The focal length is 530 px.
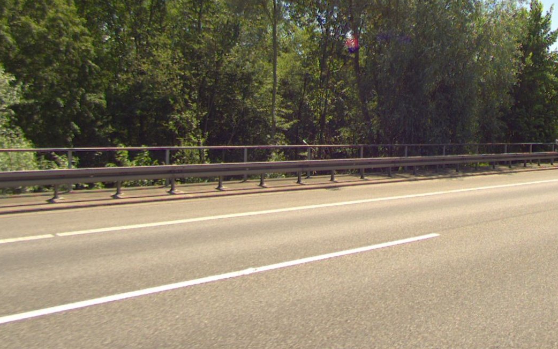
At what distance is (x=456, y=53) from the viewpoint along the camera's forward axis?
80.4ft

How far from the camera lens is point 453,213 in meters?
9.92

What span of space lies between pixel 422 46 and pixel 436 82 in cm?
323

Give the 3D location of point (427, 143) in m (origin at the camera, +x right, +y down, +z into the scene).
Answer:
(5.93, -1.17, 20.60)

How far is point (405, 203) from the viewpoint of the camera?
1150cm

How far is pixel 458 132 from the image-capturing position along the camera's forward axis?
2529 centimetres

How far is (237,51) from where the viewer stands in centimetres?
2611

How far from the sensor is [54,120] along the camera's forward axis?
85.6 ft

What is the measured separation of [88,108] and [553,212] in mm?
23776

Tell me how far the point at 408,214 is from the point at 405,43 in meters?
14.0

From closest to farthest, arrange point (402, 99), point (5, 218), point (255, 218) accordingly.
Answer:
point (255, 218) → point (5, 218) → point (402, 99)

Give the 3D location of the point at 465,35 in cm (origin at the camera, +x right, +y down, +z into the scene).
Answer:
(931, -666, 2523)

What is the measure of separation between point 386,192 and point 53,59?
63.5 feet

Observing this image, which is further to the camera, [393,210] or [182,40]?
[182,40]

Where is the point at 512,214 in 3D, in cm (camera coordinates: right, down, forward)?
(438, 73, 962)

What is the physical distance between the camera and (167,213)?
10574 millimetres

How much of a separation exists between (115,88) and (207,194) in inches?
1021

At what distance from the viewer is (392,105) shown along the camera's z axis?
24311 mm

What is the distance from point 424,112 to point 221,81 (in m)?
17.5

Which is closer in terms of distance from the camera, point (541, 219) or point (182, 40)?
point (541, 219)

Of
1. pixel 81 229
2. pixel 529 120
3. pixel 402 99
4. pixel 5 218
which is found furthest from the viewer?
pixel 529 120

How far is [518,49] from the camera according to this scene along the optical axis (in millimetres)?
27023
